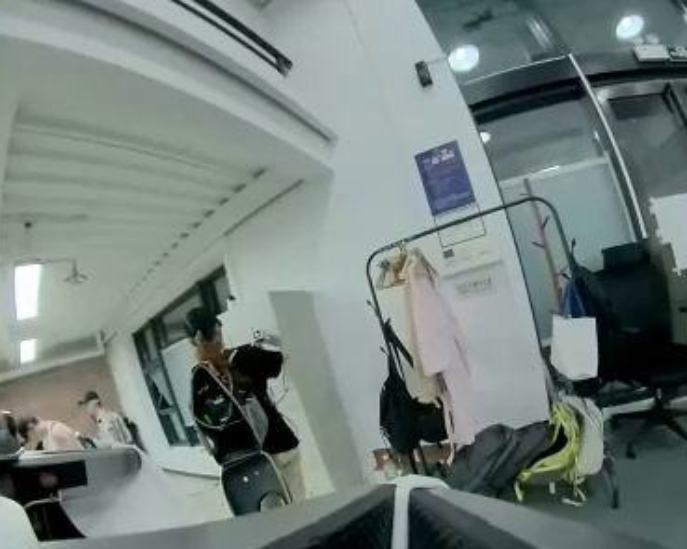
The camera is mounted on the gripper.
<question>what is distance between the office chair at pixel x=643, y=363 and the spot at x=596, y=218
(in m)</question>
<answer>Close to 1.12 m.</answer>
<question>Depth to the office chair at pixel x=643, y=363, please. (in m)</question>
<answer>Maybe 0.93 m.</answer>
<question>Which is the far one, the spot at x=494, y=298 or the spot at x=177, y=449?</question>
<answer>The more distant is the spot at x=177, y=449.</answer>
<question>nearer the camera? the spot at x=505, y=93 or the spot at x=313, y=92</question>
<answer>The spot at x=505, y=93 is closer to the camera.</answer>
<question>Range to the spot at x=144, y=339 (m)?</question>
<answer>It's about 4.53 m away.</answer>
